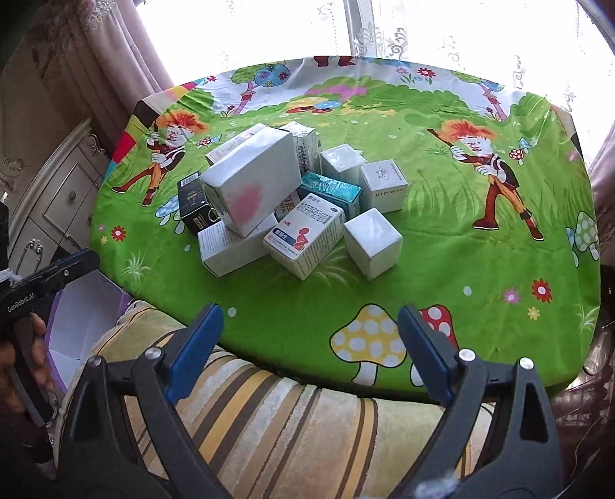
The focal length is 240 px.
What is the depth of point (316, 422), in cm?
11.8
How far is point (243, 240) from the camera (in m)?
0.218
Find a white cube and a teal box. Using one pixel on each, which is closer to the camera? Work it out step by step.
White cube: pixel (373, 242), depth ≈ 18.2 cm
Teal box: pixel (333, 190), depth ≈ 23.7 cm
Depths: 18.2 < 23.7
Closer: white cube
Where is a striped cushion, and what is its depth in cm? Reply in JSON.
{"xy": [292, 430], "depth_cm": 11.0}
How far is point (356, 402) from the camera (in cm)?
13.8
